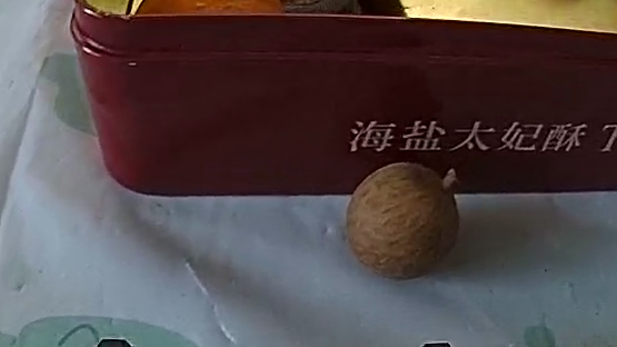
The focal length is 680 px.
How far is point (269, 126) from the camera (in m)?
0.147
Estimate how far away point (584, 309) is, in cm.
14.4
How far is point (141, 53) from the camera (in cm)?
13.3
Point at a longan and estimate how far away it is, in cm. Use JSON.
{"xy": [402, 224], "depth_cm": 13.6}
